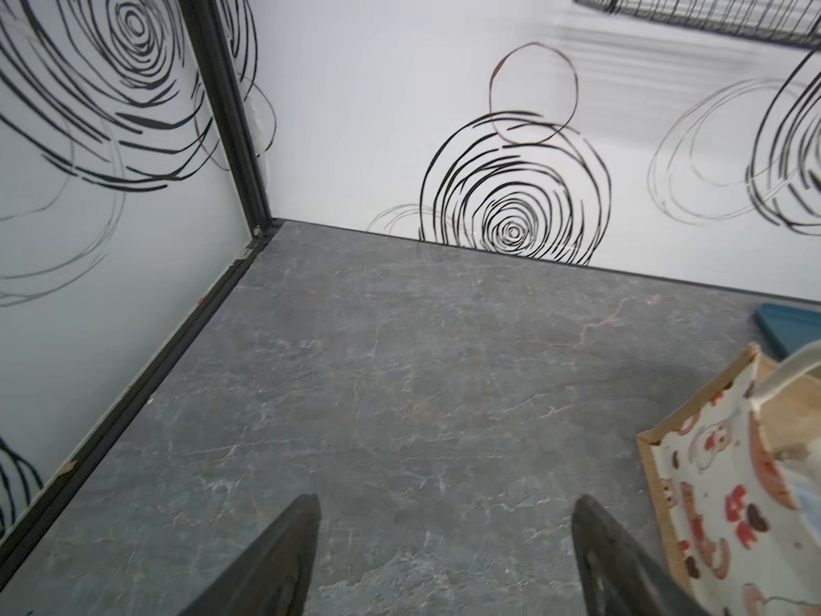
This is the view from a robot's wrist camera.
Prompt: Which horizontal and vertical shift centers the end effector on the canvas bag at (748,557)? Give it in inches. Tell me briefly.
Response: 7.4 inches right and 5.4 inches down.

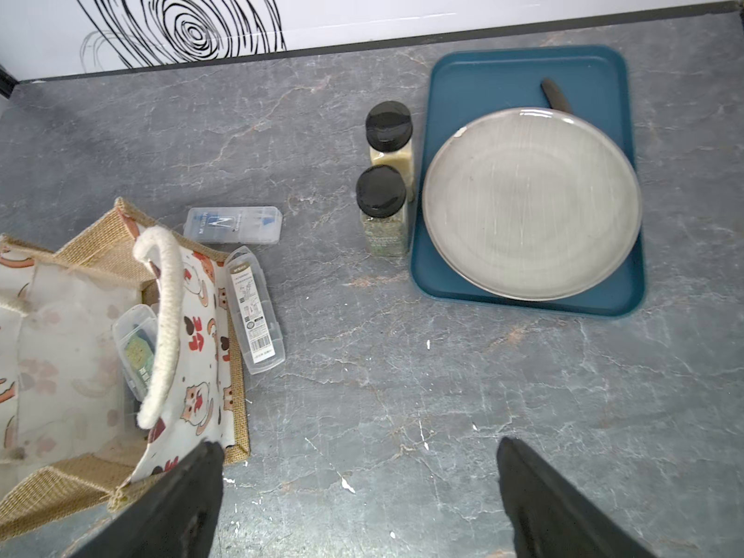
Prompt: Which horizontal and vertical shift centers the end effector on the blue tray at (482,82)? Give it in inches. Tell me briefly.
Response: 5.8 inches right and 4.6 inches up.

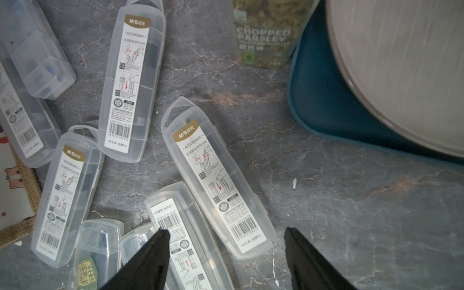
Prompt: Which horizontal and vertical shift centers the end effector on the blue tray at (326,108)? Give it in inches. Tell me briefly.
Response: 3.2 inches right and 2.1 inches up.

